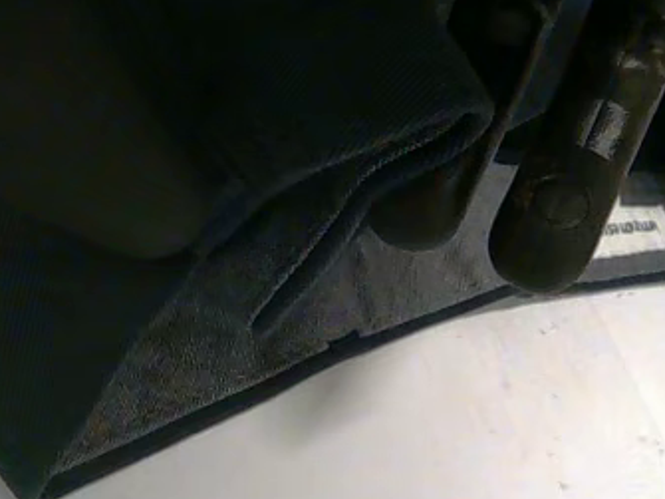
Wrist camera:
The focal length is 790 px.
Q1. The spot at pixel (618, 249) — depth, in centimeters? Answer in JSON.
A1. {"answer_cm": 26.3}

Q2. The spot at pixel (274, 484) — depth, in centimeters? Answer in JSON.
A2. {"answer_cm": 14.6}

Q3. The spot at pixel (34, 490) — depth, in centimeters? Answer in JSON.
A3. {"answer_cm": 11.7}

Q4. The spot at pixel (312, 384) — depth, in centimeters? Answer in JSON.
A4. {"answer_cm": 16.2}

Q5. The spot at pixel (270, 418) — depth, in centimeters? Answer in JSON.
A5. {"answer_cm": 15.2}

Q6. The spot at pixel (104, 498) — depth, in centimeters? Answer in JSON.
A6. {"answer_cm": 12.6}

